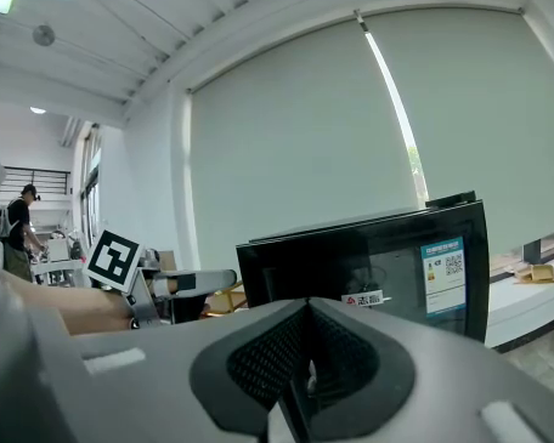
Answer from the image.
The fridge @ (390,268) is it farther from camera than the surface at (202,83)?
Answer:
no
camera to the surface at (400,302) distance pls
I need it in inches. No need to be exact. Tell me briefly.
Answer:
8 inches from the camera.
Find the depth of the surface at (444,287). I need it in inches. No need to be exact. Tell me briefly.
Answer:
7 inches from the camera.
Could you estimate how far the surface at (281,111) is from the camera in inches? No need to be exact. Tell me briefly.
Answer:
44 inches.
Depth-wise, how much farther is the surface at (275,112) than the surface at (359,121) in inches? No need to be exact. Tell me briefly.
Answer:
Approximately 9 inches.
